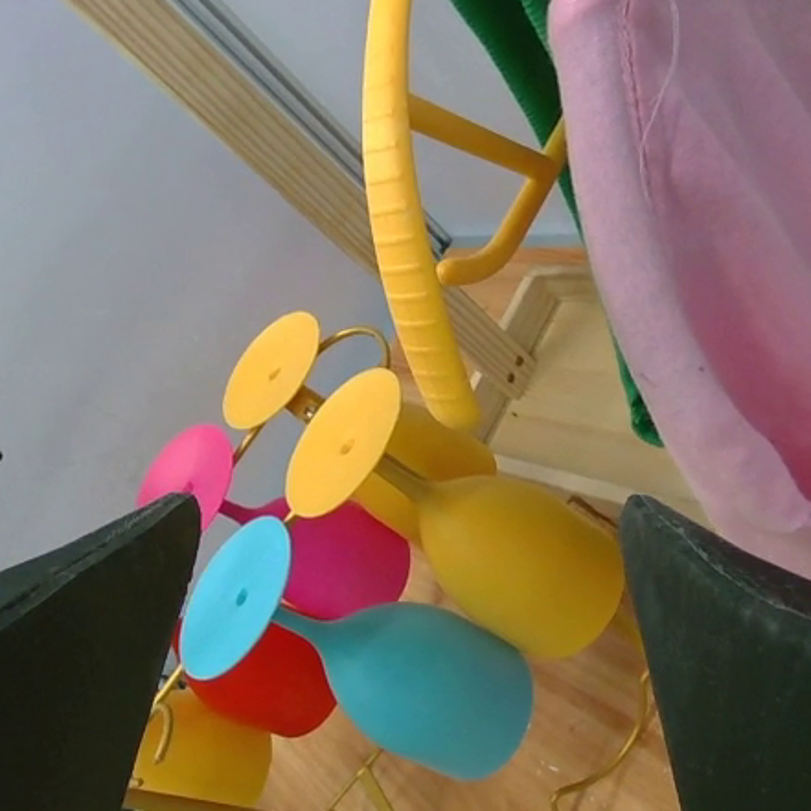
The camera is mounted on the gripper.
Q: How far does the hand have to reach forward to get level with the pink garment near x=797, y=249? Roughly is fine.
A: Around 64 millimeters
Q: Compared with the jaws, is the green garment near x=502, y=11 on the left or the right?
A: Right
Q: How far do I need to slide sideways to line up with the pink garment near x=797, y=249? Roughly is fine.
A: Right: 95 millimeters
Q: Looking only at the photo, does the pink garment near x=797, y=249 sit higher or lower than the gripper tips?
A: Higher
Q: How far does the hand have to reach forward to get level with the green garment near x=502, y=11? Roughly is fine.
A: Around 100 millimeters
